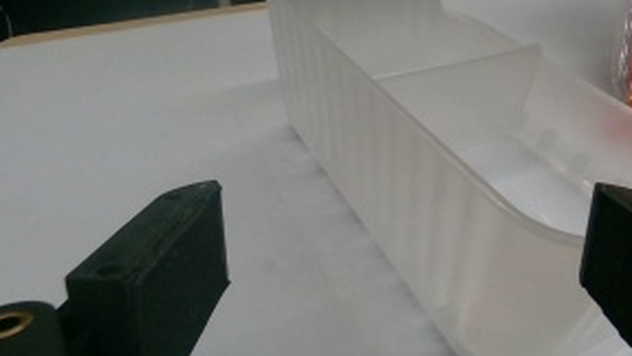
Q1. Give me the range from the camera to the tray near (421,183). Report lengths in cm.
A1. Roughly 15.7 cm

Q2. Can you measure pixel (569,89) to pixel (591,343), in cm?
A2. Roughly 14.0 cm

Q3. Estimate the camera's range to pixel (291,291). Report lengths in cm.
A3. Roughly 21.3 cm

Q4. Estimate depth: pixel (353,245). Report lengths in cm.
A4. Roughly 23.2 cm

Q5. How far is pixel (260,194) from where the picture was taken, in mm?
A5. Roughly 263 mm

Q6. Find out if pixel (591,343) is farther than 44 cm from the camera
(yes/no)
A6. No

